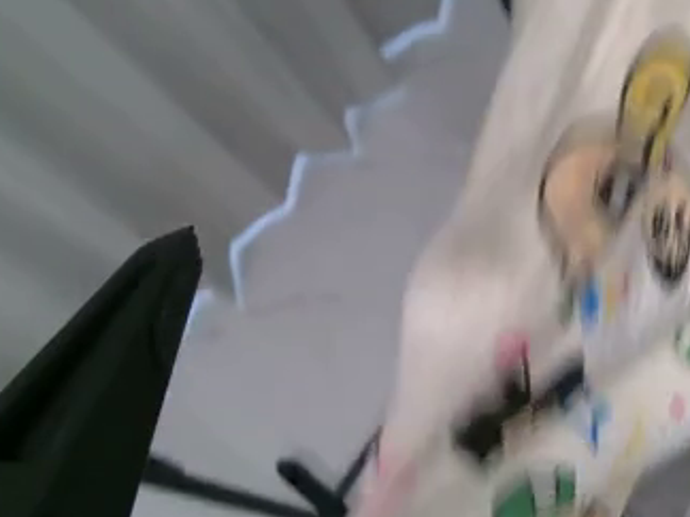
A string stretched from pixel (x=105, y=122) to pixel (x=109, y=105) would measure 0.03 m.
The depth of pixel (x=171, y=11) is 1.23 m.
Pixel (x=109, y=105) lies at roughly 1.23 m from the camera.
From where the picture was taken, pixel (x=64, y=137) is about 1.20 m away.
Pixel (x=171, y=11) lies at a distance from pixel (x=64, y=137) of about 0.28 m.
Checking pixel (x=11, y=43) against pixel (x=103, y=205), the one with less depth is pixel (x=11, y=43).
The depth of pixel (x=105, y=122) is 1.23 m.
